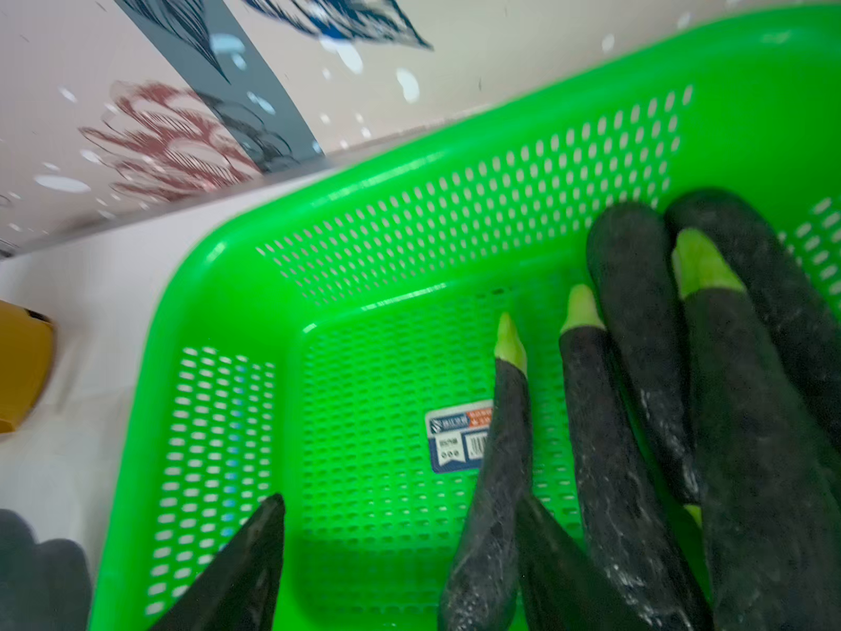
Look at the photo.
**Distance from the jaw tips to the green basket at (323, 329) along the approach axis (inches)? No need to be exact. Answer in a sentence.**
For the fingertips to be even with the green basket, the arm must advance 7 in.

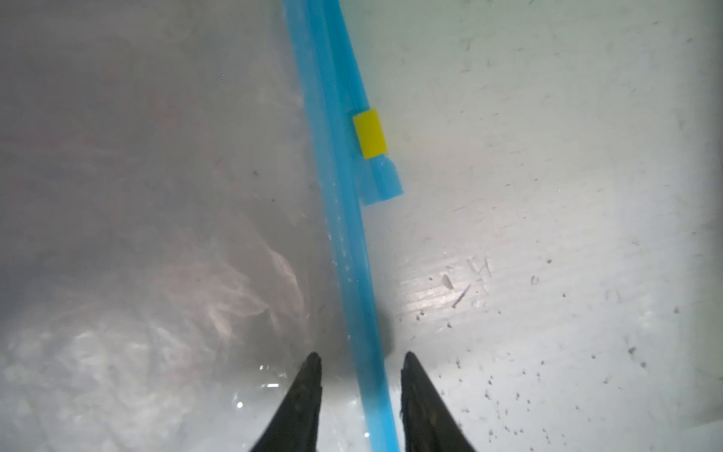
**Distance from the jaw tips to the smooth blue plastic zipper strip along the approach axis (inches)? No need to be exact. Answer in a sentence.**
For the fingertips to be even with the smooth blue plastic zipper strip, the arm must advance 1 in.

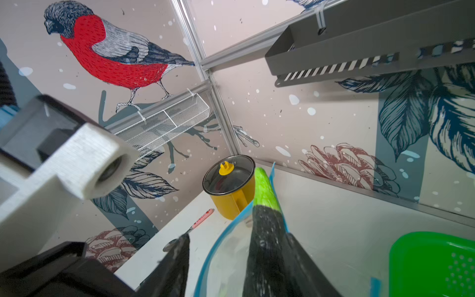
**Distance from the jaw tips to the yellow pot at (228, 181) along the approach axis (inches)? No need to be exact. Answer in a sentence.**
For the fingertips to be even with the yellow pot, the arm must advance 13 in.

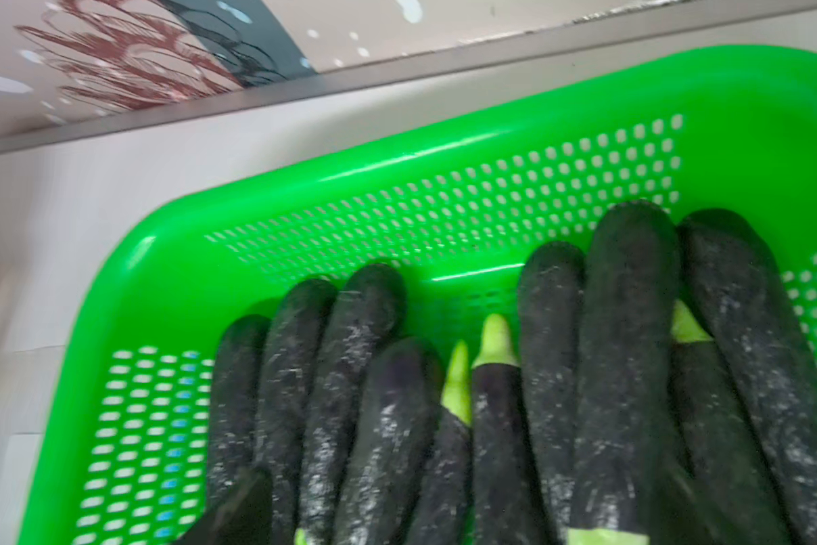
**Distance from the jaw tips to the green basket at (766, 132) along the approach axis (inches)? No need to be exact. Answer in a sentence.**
For the fingertips to be even with the green basket, the arm must advance 4 in.

